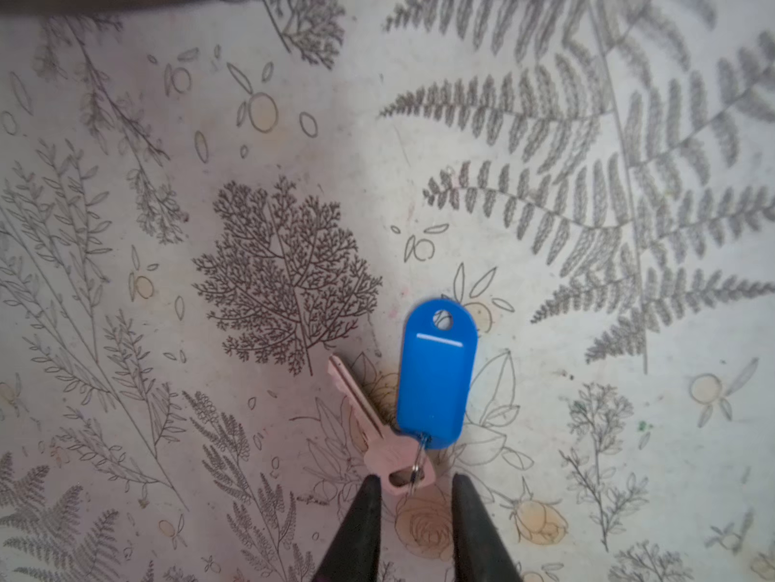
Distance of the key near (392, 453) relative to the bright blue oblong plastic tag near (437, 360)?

3.8 cm

